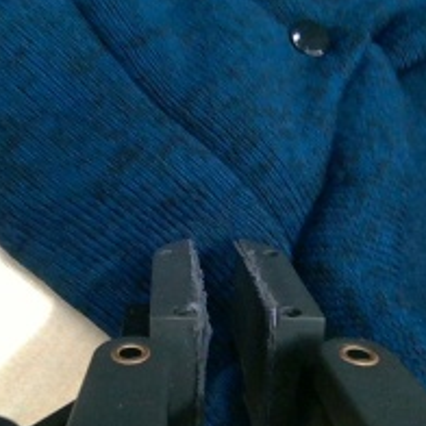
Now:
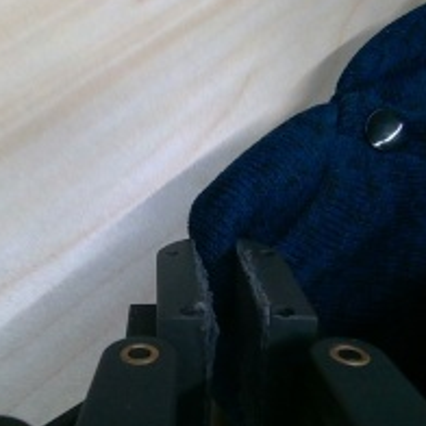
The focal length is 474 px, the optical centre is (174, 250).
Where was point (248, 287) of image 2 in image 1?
on the gripper
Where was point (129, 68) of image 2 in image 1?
out of view
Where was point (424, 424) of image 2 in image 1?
on the gripper
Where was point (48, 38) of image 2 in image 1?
out of view
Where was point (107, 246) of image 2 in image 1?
out of view
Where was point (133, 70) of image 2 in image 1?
out of view
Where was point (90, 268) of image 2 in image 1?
out of view
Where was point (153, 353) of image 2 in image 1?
on the gripper
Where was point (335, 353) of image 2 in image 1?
on the gripper
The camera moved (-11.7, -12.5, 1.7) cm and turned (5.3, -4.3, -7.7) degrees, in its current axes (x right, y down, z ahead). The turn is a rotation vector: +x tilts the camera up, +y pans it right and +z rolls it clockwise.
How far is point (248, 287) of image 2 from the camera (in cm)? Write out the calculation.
Match in image 1: it moves with the camera, so can't triangulate
Depth ≈ 8.5 cm
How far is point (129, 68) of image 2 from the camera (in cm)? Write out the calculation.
Match in image 1: out of view, so can't triangulate
Depth ≈ 15.5 cm
